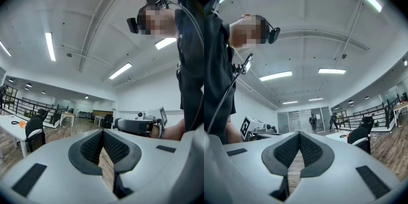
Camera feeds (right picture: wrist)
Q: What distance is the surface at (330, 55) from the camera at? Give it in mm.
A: Around 2180 millimetres.
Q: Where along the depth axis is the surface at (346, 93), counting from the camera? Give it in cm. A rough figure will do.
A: Around 366 centimetres.
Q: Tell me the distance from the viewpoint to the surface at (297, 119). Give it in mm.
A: Around 5287 millimetres.
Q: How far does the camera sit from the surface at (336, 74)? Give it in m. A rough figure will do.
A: Around 3.38 metres.
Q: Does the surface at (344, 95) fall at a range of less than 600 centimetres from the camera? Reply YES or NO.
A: YES.
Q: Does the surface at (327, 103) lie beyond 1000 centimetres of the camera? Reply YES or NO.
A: NO.
